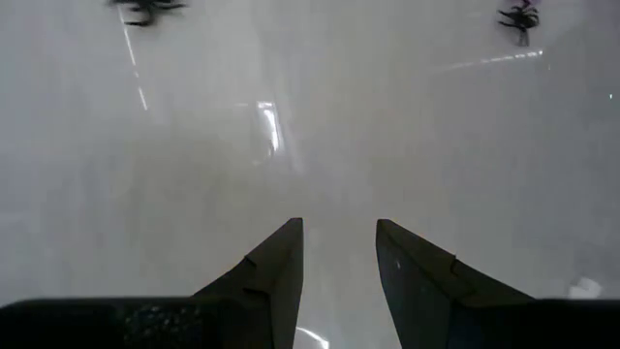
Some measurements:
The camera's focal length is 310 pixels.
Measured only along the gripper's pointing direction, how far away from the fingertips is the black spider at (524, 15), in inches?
5.4 inches
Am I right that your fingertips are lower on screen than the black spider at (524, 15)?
yes
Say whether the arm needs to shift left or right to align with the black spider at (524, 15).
right
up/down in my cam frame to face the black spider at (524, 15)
up
